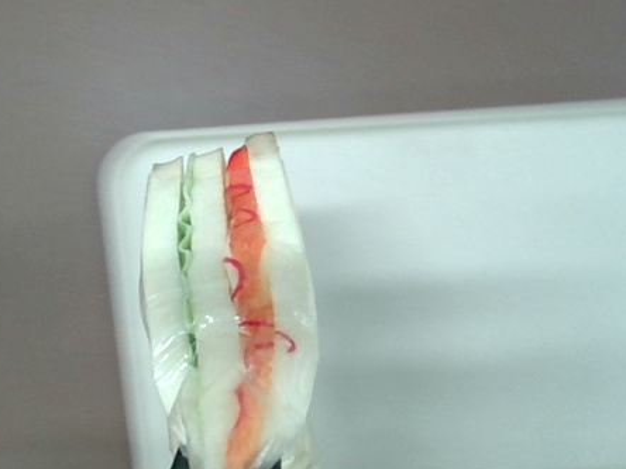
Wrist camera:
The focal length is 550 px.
How do the spot at column 351, row 344 and the sandwich seen at column 222, row 342 compare, which is closer to the camera? The sandwich seen at column 222, row 342
Estimate the distance between the camera and the spot at column 31, row 45. Round it. 34 cm
I want the depth gap: how far behind the spot at column 188, row 285 is the spot at column 57, row 140? Round it. 20 cm
Camera distance of the spot at column 234, row 155? Round it. 18 cm
Let me know the depth of the spot at column 537, row 141. Round it. 36 cm
Range to the spot at column 482, row 411? Round it. 38 cm
